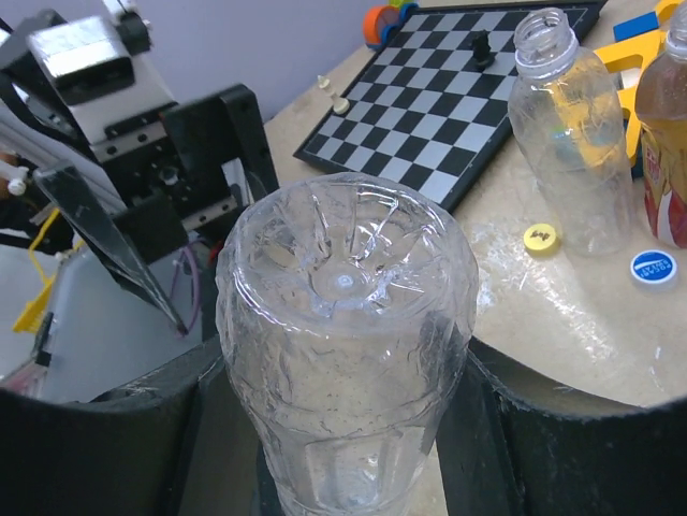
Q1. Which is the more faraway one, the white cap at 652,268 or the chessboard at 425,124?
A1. I'd go with the chessboard.

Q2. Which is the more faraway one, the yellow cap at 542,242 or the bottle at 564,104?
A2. I'd go with the yellow cap.

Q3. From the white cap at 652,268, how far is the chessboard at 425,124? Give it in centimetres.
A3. Around 30.7 centimetres.

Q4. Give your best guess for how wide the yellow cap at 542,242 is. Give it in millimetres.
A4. The yellow cap at 542,242: about 30 millimetres.

